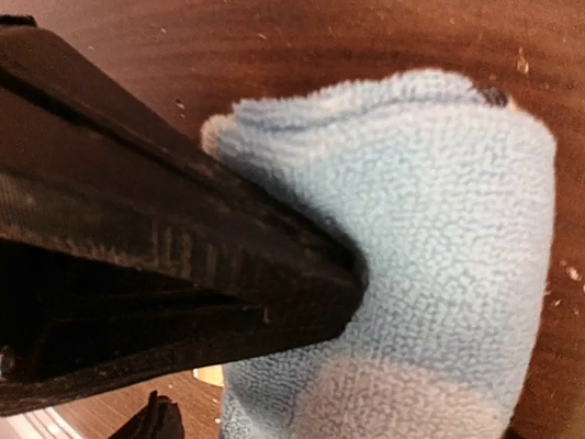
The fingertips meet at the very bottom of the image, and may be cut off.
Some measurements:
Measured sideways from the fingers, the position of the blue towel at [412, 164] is 1.4 centimeters right.
